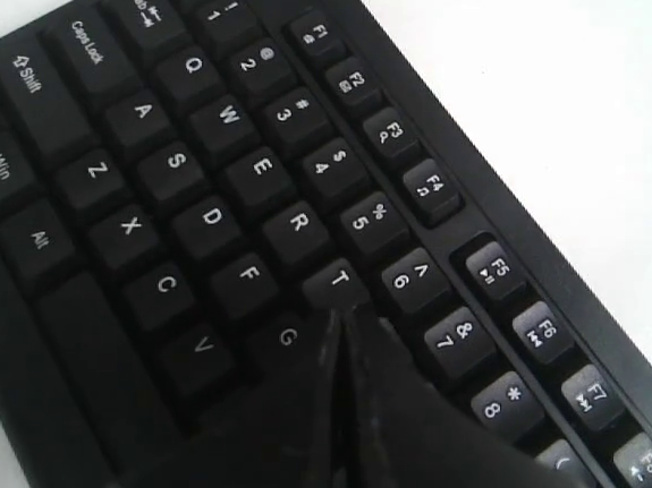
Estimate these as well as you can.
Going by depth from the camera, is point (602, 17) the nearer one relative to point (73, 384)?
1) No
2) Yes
1
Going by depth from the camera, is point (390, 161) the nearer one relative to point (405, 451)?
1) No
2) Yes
1
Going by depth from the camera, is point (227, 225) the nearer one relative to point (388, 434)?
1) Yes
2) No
2
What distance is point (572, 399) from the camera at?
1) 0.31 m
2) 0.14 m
2
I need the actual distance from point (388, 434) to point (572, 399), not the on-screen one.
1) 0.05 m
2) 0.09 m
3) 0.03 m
2
